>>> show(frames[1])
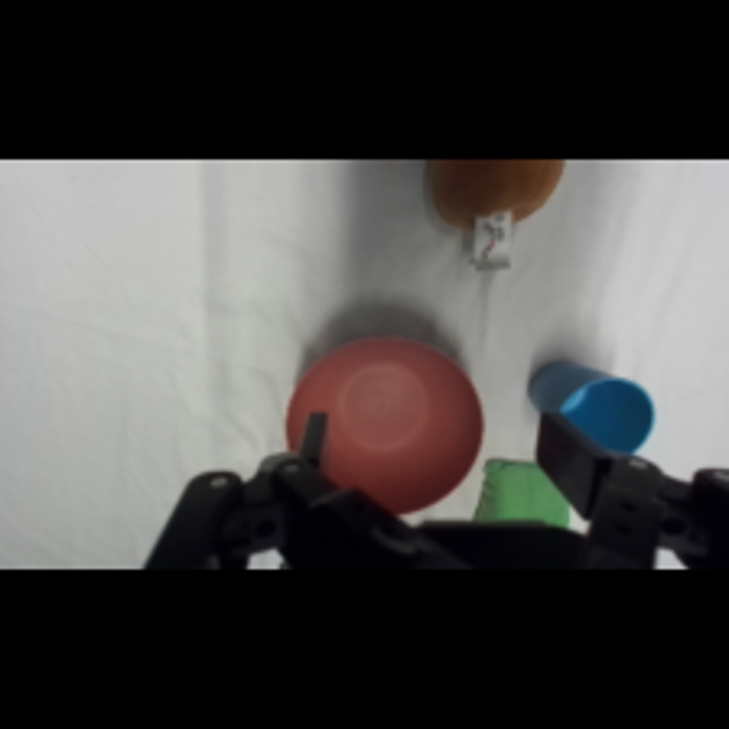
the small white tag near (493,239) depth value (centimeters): 33.7
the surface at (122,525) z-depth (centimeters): 45.1
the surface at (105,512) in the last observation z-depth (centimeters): 44.6
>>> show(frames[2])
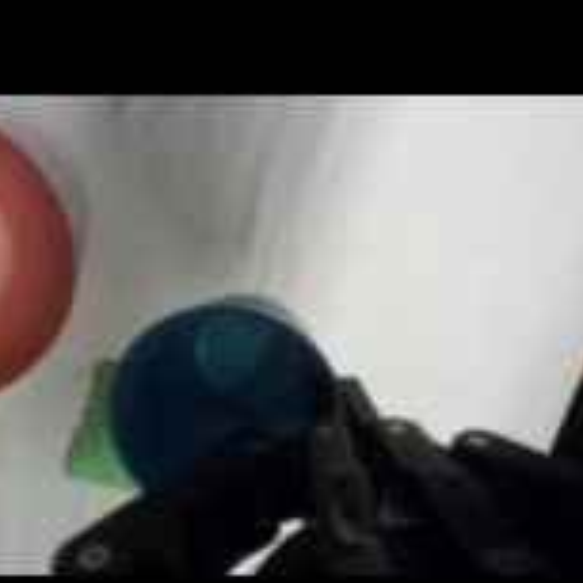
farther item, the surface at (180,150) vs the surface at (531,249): surface at (531,249)
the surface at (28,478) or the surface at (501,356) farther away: surface at (501,356)
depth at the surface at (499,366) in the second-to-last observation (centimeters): 39.5
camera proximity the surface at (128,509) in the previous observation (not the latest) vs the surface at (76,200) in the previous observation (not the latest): surface at (76,200) in the previous observation (not the latest)
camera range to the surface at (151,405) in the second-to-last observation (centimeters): 40.9
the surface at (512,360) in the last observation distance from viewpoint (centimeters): 52.1
